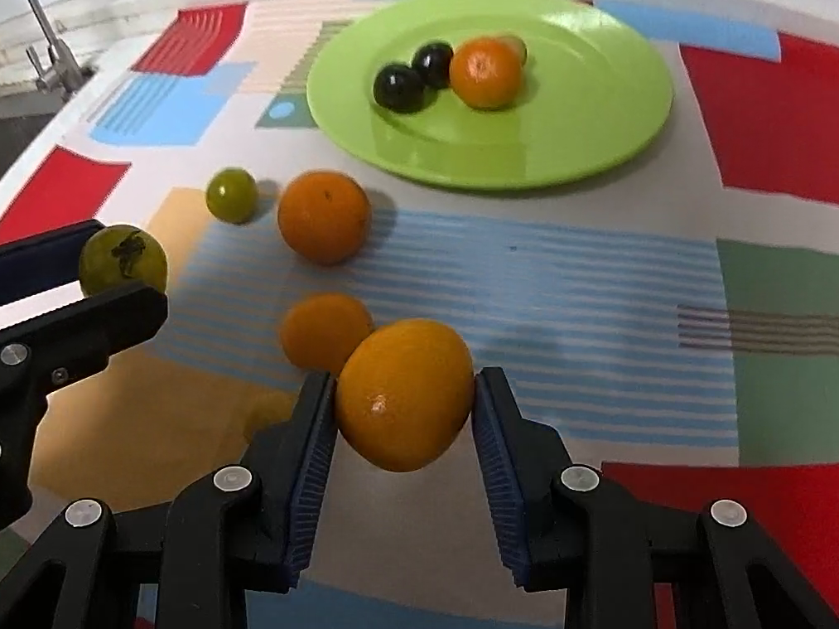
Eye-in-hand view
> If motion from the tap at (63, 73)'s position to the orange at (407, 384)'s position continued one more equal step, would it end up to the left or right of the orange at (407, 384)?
Right
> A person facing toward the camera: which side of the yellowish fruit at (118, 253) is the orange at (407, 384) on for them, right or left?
Left
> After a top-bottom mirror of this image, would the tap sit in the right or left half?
Left
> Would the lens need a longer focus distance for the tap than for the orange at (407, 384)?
Yes
